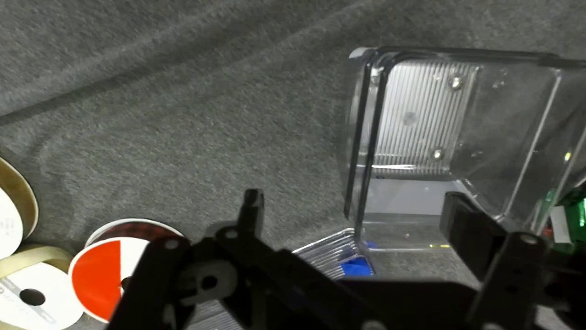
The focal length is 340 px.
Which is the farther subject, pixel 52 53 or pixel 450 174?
pixel 450 174

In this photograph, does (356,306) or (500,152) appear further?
(500,152)

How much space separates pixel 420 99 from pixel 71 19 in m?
0.241

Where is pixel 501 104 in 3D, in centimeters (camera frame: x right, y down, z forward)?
(15.3, -4.6, 24.7)

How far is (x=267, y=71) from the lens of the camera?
9.45 inches

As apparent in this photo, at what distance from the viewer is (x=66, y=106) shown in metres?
0.238

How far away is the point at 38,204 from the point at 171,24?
0.182 m

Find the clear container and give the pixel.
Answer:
[414, 114]

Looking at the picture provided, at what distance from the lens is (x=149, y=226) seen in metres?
0.282

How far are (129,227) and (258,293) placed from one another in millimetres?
224

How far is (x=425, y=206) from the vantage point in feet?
0.803

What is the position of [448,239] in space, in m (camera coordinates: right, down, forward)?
(0.072, 0.034, 0.155)

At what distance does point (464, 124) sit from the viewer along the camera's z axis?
25.5 centimetres

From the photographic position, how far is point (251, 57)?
0.235m

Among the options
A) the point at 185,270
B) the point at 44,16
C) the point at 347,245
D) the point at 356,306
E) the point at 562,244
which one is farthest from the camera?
the point at 347,245

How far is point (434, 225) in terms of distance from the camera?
0.225m

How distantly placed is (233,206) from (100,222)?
0.111 metres

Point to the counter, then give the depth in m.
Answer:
[206, 138], 0.258 m

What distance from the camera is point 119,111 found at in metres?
0.243
